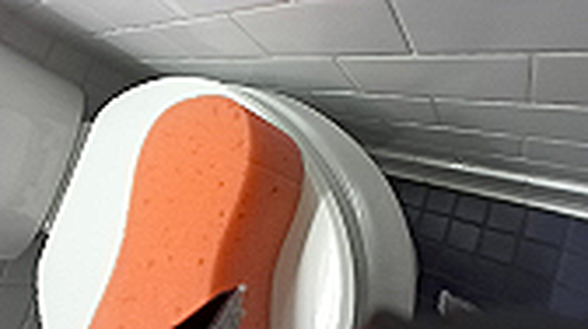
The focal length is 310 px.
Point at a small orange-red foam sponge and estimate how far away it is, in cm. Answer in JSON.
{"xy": [215, 197], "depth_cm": 18.4}
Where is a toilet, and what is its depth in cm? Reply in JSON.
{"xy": [344, 267], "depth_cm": 19.2}
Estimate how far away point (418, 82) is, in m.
0.294
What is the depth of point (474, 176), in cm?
49.7
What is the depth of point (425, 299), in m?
0.549
